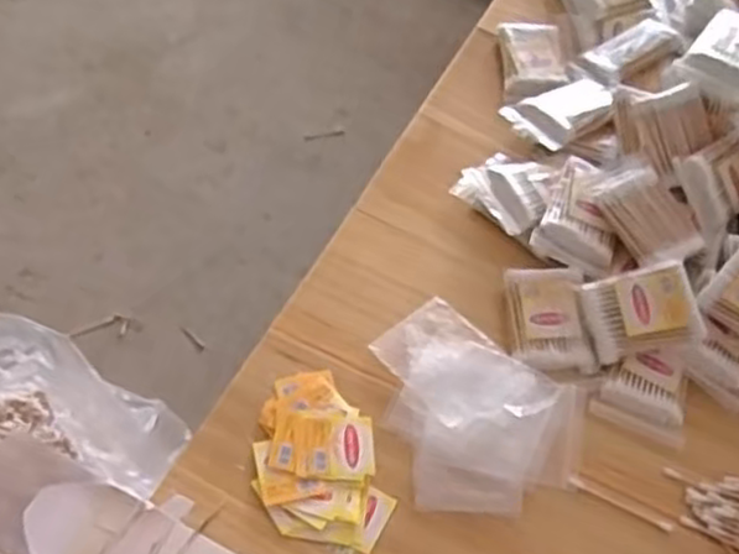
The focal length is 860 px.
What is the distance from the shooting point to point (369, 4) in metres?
1.493

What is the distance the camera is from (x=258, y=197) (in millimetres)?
1241

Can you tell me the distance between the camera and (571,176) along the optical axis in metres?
0.622

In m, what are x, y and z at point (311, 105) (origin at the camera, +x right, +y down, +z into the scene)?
(-0.091, -0.269, 1.345)

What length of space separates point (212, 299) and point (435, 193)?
0.553 m

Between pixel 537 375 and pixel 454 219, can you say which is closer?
pixel 537 375

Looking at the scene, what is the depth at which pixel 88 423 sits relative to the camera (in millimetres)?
850

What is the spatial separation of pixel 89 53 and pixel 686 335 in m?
1.119

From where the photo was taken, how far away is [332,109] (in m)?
1.343

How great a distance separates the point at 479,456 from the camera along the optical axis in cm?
52.6

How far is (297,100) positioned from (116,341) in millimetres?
500

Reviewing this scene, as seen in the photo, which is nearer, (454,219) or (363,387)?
(363,387)

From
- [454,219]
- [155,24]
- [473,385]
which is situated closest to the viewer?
[473,385]

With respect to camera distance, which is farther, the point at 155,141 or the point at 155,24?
the point at 155,24

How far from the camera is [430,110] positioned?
693 millimetres

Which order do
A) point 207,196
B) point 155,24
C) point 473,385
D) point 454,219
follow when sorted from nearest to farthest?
point 473,385 < point 454,219 < point 207,196 < point 155,24

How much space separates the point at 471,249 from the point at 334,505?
21.9cm

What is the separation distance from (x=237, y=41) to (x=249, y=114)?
0.540ft

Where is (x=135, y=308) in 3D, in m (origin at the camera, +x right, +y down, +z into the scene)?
(-0.303, 0.041, 1.111)

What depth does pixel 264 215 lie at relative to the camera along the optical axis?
122.6 cm

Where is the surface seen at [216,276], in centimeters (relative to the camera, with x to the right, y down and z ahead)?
(-20.6, -0.1, 115.2)

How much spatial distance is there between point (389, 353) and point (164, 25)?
1030 mm

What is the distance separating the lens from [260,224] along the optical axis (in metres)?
1.215
